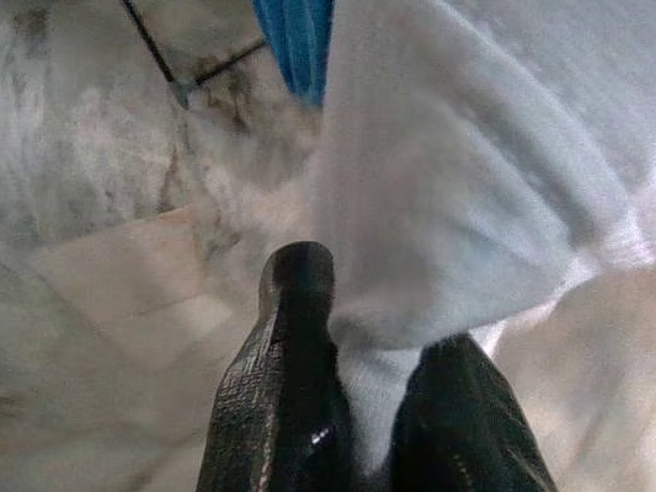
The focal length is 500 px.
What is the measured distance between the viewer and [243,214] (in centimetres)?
93.7

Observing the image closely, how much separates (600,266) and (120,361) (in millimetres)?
884

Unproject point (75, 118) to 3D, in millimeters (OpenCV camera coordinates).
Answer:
(-584, -295, 1115)

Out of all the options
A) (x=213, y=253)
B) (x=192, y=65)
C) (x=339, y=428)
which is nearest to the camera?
(x=339, y=428)

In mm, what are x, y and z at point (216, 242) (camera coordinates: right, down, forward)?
(-208, -6, 910)

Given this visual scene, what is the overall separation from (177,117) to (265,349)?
43.82 inches

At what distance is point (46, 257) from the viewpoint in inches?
36.24

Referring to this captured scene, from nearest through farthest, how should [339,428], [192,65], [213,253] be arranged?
[339,428] < [213,253] < [192,65]

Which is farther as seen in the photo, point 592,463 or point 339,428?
point 592,463

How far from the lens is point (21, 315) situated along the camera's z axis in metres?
0.870

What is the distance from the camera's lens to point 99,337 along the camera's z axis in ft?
2.776

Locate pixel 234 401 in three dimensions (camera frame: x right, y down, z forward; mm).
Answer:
(-12, 20, 62)

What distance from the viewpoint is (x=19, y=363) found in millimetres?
838

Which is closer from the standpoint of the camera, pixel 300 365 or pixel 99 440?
pixel 300 365

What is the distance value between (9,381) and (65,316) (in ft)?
0.457

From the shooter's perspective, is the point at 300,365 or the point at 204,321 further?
the point at 204,321

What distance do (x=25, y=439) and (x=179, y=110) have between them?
2.349 ft

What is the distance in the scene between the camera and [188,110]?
1.097 meters

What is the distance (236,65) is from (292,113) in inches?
8.57

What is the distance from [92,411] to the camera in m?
0.813

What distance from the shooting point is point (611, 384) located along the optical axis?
775mm

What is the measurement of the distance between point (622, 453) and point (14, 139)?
51.92 inches

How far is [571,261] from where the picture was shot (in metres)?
0.061
